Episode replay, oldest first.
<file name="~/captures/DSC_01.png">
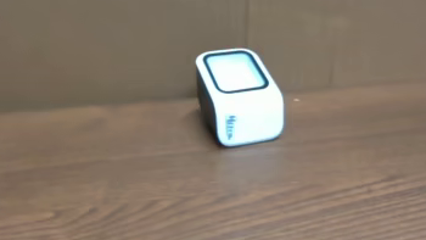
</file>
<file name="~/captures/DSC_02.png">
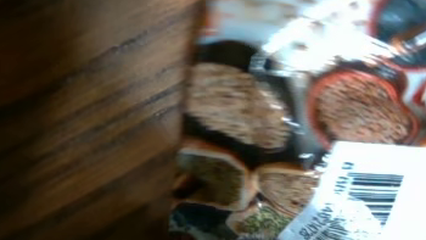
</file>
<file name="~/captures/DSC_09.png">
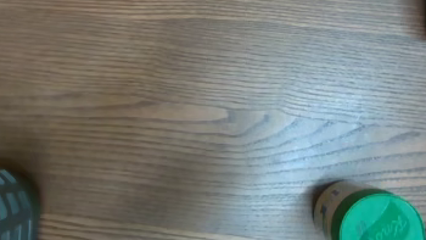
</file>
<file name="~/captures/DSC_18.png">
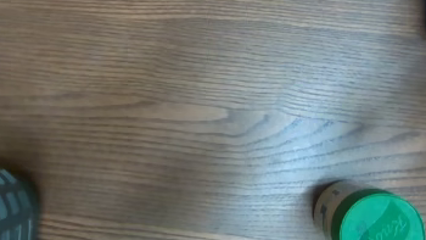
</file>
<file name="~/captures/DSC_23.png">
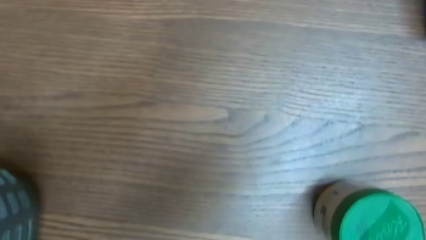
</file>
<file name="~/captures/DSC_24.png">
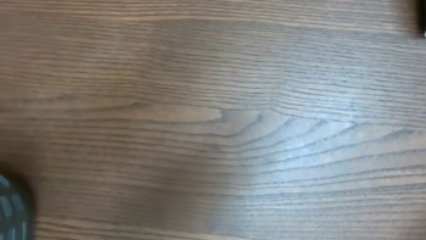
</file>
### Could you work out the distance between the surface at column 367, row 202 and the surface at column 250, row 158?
12.1 centimeters

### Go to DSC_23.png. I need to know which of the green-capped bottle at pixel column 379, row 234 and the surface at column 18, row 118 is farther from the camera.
The surface at column 18, row 118

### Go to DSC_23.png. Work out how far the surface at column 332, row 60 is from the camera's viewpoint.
38.9 centimeters

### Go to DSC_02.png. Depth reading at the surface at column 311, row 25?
6.9 centimeters

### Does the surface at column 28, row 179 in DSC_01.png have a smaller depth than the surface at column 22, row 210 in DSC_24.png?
No

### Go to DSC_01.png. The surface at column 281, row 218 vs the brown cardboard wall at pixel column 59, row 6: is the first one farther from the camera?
No

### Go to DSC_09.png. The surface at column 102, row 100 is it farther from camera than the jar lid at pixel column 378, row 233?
Yes

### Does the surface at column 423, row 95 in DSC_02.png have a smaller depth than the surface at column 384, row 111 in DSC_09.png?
Yes

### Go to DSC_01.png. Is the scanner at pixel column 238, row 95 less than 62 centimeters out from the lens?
Yes

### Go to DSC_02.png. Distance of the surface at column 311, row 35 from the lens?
6.9 centimeters

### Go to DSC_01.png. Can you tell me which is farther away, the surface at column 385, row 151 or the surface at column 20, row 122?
The surface at column 20, row 122

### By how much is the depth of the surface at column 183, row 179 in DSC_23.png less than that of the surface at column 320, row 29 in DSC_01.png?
23.3 centimeters

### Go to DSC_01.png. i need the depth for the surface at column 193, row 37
59.4 centimeters

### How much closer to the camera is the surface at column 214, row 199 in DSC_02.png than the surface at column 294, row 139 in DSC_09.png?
30.8 centimeters

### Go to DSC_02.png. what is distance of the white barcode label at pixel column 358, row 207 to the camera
8.9 centimeters

